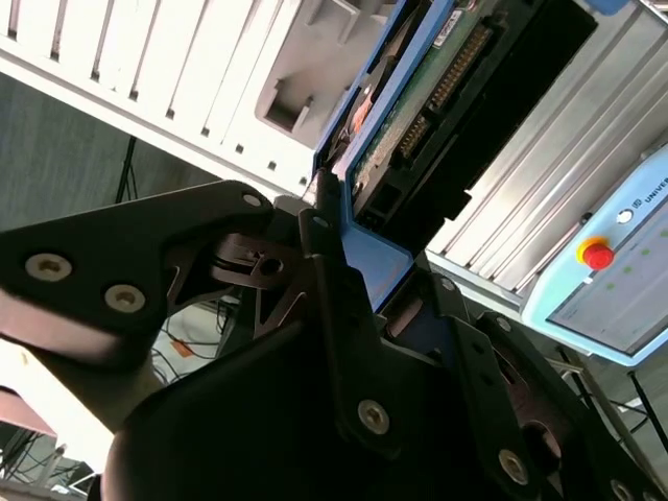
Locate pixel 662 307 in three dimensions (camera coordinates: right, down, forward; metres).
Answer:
(0.424, 0.077, 0.526)

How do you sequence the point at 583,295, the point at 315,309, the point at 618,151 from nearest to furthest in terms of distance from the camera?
the point at 315,309 < the point at 618,151 < the point at 583,295

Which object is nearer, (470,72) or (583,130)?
(470,72)

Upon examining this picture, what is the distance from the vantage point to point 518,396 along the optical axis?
110 millimetres

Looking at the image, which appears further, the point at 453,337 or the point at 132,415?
the point at 453,337

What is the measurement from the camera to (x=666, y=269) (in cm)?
49.6

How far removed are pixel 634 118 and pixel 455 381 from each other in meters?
0.480

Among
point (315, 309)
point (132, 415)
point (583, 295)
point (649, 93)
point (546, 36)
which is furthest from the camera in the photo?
point (583, 295)

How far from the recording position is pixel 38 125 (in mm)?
1245

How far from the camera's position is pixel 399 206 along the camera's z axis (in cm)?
13.6

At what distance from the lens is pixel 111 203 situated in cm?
137.5

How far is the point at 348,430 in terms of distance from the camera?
6.5cm

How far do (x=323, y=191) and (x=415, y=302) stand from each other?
0.164 feet

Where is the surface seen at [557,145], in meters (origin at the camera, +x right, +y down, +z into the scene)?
(0.246, -0.111, 0.449)

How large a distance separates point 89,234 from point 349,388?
0.057m

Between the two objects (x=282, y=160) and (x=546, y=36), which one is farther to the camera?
(x=282, y=160)

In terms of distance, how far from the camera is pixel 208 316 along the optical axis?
1448 mm

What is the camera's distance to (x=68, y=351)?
0.220 ft

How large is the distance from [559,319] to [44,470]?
234.9cm

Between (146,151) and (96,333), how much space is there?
1.361 meters

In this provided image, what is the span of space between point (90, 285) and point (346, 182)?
10.5cm

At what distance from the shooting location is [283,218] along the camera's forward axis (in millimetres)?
121

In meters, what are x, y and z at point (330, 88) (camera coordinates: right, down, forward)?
(-0.002, -0.159, 0.412)
